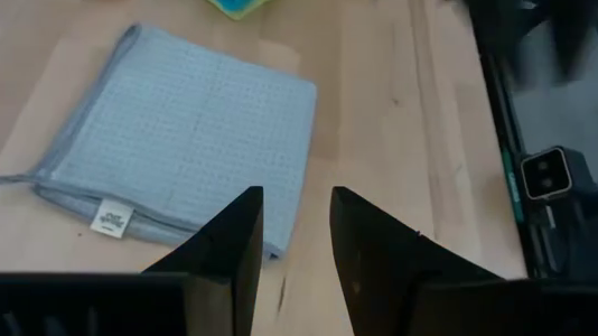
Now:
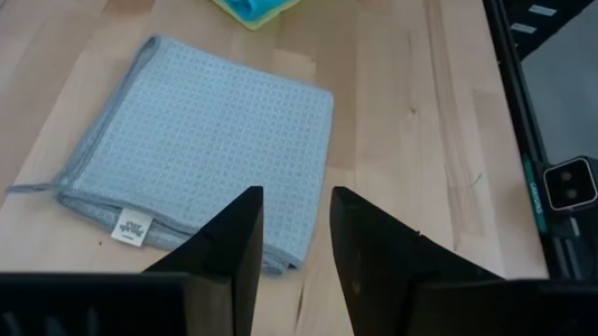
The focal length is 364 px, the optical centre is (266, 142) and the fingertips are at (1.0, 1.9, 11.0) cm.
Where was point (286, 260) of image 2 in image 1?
[267, 250]
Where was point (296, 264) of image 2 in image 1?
[277, 254]
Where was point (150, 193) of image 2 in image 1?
[131, 184]
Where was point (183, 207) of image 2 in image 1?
[164, 198]
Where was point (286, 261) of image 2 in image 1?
[267, 251]
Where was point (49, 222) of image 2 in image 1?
[26, 213]
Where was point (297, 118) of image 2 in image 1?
[280, 109]
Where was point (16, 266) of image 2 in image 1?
out of view
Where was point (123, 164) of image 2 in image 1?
[103, 154]
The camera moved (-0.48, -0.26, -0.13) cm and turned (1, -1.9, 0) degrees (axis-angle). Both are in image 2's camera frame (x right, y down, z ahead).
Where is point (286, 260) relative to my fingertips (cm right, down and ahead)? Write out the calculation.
Same point in image 1: (267, 250)
Lens distortion: small
With the camera's turn undone = (267, 250) rotated by (-1, 1.9, 0) degrees = (279, 257)
Parallax in x = 279 - 286 = -7 px, too small to triangulate
Estimated depth: about 28.1 cm
Right of the camera = (x - centre x) * depth / focal length = (286 - 266) * 28.1 / 364 = 1.5 cm
Down from the camera = (y - centre y) * depth / focal length = (260 - 142) * 28.1 / 364 = 9.1 cm
From the fingertips = (right, down, depth) - fingertips = (1.5, 9.1, 28.1) - (1.0, 1.9, 11.0) = (0.5, 7.2, 17.1) cm
Between the fingers? no
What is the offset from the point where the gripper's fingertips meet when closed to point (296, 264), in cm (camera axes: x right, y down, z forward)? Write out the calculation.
Same point in image 1: (277, 254)
Lens distortion: small
With the camera's turn undone = (277, 254) rotated by (-1, 1.9, 0) degrees = (289, 261)
Parallax in x = 289 - 296 = -7 px, too small to triangulate
Estimated depth: about 28.2 cm
Right of the camera: about 2.3 cm
Down from the camera: about 9.6 cm
From the fingertips = (right, down, depth) - fingertips = (2.3, 9.6, 28.2) - (1.0, 1.9, 11.0) = (1.3, 7.7, 17.2) cm
Between the fingers? no
